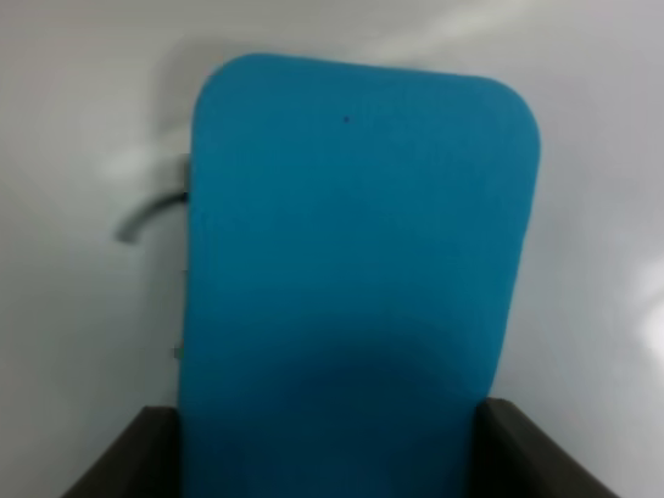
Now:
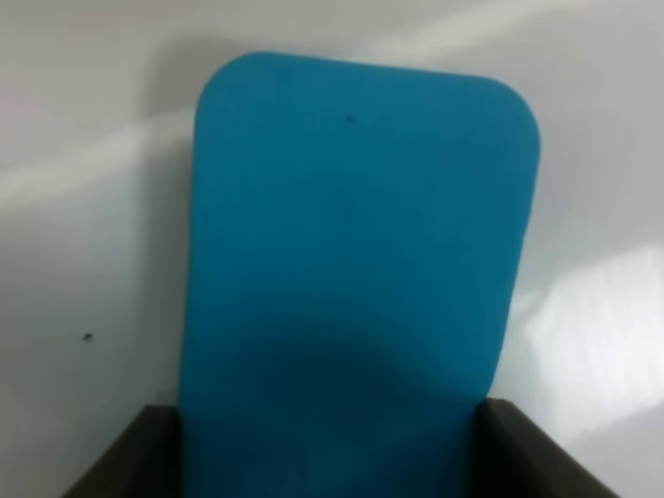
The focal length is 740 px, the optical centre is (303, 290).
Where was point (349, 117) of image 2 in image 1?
moved
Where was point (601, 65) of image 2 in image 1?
out of view
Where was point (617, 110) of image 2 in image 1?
out of view
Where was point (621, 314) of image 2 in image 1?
out of view
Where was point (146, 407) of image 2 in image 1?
on the gripper
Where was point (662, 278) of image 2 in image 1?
out of view
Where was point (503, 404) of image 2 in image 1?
on the gripper
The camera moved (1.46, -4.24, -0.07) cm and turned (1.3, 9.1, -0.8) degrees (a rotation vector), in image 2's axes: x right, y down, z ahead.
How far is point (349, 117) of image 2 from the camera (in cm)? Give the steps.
Same point in image 1: it moved, so can't triangulate
Depth ~ 10.0 cm
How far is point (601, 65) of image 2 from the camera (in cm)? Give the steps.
Same point in image 1: out of view, so can't triangulate
Depth ~ 12.4 cm
